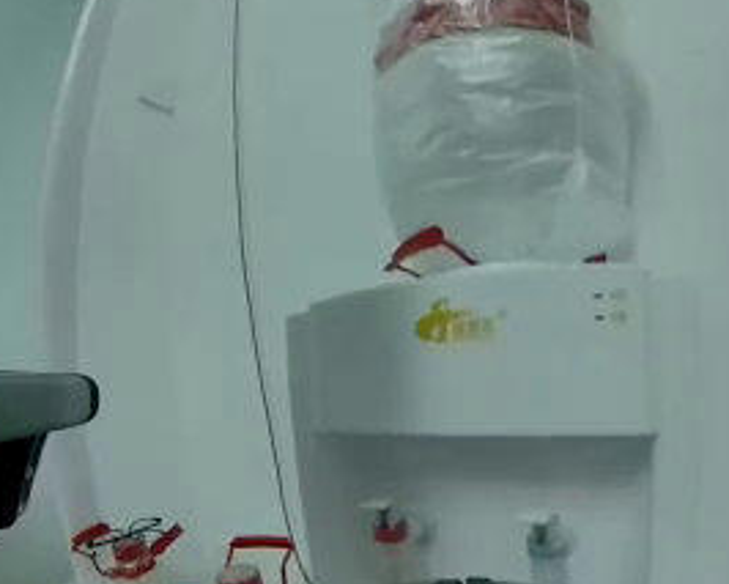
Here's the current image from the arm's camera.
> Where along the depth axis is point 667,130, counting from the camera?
About 44.3 centimeters
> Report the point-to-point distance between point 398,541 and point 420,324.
About 15.2 centimeters
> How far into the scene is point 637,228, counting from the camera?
About 45.3 centimeters
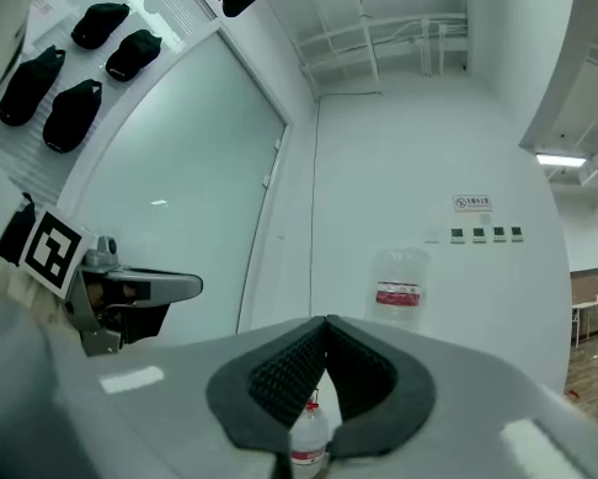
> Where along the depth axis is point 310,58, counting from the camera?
About 157.8 centimeters
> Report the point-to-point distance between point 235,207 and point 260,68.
About 112.1 centimeters
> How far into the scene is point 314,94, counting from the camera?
About 180.8 centimeters
